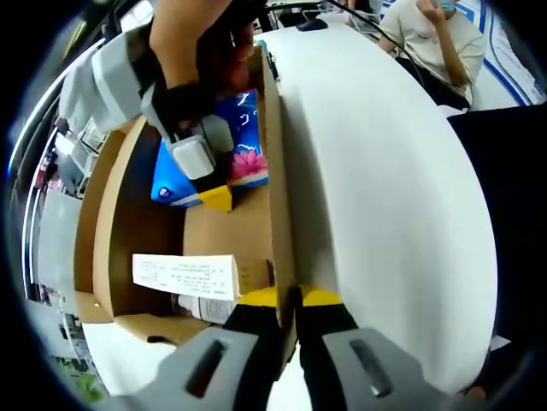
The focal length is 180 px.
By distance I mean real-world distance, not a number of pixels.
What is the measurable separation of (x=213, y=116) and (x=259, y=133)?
0.046 metres

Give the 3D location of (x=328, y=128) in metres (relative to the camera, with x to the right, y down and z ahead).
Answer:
(0.051, -0.094, 0.195)

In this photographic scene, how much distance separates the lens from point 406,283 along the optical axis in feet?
0.413

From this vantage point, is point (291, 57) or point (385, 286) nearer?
point (385, 286)

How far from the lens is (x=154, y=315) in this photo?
11.4 cm

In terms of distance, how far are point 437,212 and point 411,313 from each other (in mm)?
103

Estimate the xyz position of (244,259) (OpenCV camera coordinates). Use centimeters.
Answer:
(-2.6, 3.3, 10.9)

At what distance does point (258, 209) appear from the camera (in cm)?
17.5

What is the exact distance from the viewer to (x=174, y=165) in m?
0.148

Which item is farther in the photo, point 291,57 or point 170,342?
point 291,57

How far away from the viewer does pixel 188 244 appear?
0.593 feet

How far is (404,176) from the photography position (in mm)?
157

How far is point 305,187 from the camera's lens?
17.7cm

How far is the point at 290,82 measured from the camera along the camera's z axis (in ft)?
0.790

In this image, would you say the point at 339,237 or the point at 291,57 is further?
the point at 291,57

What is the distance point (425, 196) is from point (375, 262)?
0.289 feet

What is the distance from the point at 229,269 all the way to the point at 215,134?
0.091 meters
